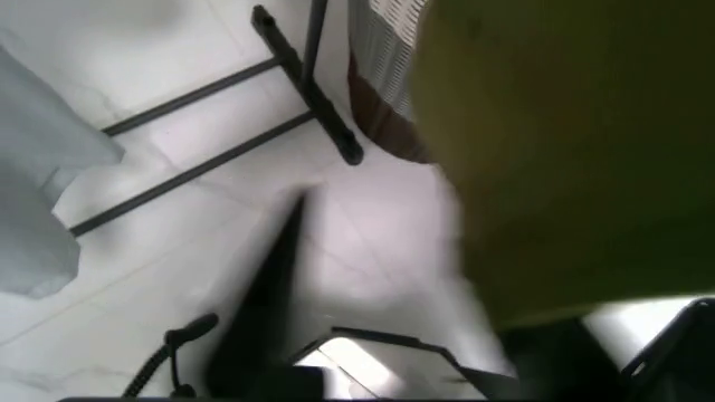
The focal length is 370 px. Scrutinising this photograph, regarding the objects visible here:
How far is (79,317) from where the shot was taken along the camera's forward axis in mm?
596

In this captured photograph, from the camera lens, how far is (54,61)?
69.3 centimetres

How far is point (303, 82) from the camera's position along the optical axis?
74.4 centimetres

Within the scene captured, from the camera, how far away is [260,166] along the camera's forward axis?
0.72m

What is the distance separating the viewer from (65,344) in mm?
581

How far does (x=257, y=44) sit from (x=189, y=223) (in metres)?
0.41

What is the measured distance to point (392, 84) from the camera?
0.58 meters

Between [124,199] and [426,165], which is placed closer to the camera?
[124,199]

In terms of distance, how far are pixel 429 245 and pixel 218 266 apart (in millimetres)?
415

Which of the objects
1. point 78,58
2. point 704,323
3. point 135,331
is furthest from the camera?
point 78,58

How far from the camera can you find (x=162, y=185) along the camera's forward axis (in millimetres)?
671

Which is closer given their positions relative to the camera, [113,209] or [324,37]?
[113,209]

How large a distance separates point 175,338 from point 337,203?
1.214 ft

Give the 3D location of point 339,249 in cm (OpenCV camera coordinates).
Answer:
(-3.0, 9.4, 70.9)

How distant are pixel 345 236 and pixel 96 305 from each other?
447 mm

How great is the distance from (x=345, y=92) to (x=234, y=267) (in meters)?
0.43

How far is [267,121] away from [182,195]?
223mm

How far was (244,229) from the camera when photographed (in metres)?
0.68

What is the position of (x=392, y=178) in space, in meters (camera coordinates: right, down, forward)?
(0.081, -0.049, 0.773)

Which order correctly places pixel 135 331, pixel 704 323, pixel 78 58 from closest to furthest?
pixel 704 323
pixel 135 331
pixel 78 58

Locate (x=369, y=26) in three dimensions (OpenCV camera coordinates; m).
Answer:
(0.022, -0.260, 0.535)

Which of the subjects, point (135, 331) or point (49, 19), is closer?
point (135, 331)

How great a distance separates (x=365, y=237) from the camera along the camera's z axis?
28.62 inches
